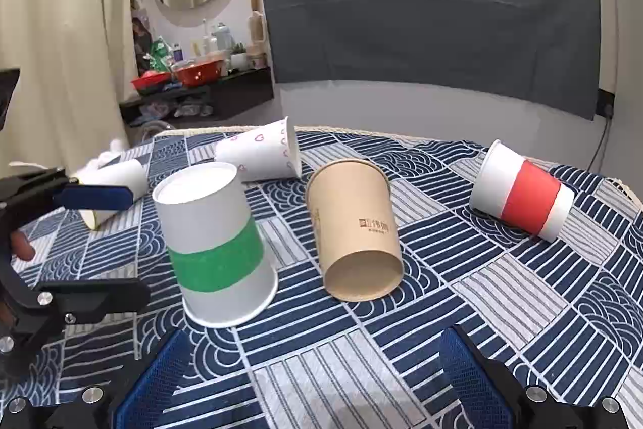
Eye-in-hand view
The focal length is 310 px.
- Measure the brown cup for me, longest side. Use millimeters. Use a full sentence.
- In the real world, the longest dimension of the brown cup is about 102 mm.
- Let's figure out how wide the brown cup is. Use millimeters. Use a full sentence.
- Edge to edge, the brown cup spans 53 mm.
